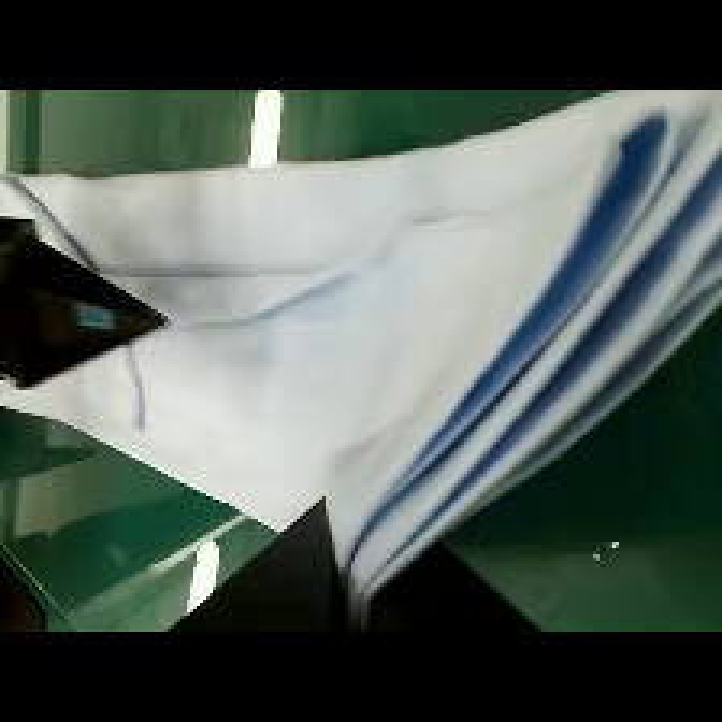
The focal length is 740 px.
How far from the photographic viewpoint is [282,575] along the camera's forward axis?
0.398ft

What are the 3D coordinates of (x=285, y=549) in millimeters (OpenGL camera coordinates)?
(-5, -27, -133)

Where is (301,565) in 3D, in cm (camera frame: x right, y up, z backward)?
(-0.2, -2.8, -12.6)

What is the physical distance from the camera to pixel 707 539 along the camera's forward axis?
26.0 centimetres

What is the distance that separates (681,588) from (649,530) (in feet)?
0.075

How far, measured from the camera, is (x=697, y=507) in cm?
26.1

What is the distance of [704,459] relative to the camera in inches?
10.10

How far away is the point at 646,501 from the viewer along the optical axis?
0.894 feet

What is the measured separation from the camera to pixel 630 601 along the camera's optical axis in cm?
28.3

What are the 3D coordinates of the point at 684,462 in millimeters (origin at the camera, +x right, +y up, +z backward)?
(131, -22, -261)

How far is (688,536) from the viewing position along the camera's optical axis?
0.265 metres

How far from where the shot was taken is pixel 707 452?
0.256 meters

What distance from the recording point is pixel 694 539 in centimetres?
26.3
